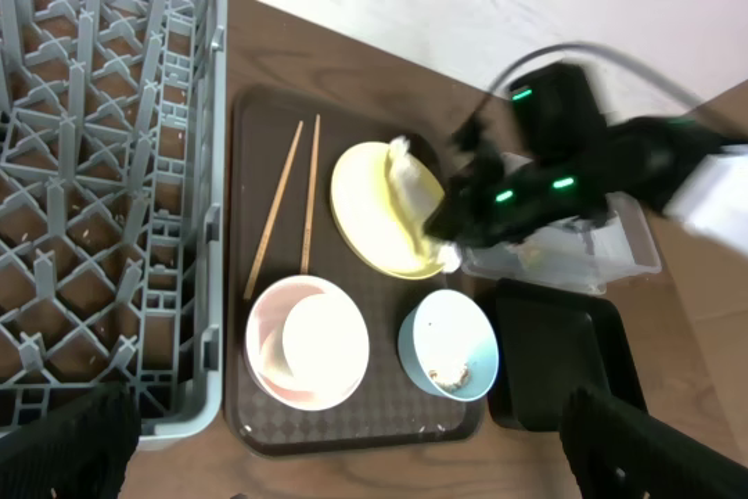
TCP delta to the black tray at (391, 415) (m; count right and down and forward as positive)	[+0.049, +0.286, +0.272]
